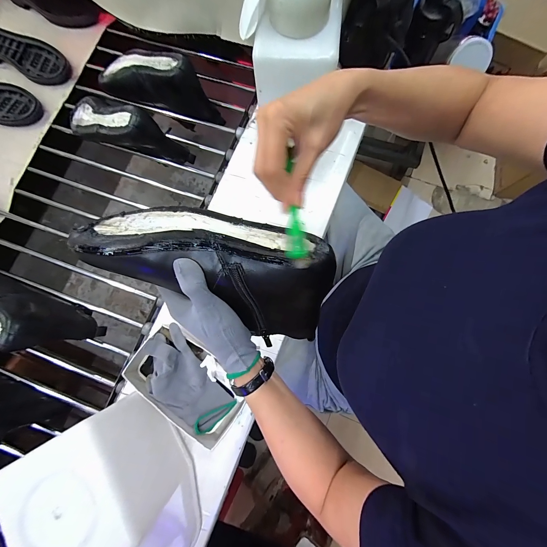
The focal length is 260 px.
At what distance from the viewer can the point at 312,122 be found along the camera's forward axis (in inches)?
8.80

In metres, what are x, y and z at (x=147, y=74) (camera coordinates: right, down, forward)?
(-0.261, -0.410, 0.535)

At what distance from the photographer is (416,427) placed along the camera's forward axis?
18.4 centimetres

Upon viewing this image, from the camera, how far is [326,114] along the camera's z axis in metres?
0.229

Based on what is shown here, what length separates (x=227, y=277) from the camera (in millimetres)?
252

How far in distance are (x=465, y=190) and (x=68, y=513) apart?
1.730 meters

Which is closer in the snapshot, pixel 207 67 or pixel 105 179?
pixel 207 67

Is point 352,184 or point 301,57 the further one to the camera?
point 352,184

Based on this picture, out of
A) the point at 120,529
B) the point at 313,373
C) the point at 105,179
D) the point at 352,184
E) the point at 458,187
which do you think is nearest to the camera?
the point at 120,529

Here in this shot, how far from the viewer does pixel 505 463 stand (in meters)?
0.136

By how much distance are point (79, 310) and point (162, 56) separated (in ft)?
1.784

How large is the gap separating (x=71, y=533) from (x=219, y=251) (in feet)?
1.137

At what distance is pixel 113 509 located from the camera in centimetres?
28.2

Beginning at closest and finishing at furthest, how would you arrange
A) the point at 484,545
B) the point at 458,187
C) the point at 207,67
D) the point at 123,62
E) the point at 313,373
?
1. the point at 484,545
2. the point at 313,373
3. the point at 123,62
4. the point at 207,67
5. the point at 458,187

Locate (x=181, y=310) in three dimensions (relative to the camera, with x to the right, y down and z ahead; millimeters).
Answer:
(-97, 39, 271)

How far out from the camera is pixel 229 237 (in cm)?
25.9

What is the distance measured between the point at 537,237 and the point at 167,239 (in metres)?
0.290

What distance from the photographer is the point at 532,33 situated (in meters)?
0.917

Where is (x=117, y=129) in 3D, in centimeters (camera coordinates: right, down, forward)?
(-29.3, -27.1, 48.7)

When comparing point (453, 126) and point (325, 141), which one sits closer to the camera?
point (325, 141)

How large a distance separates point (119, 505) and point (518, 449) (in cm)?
37.0

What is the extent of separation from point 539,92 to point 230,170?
0.449 meters

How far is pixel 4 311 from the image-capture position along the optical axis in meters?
0.430
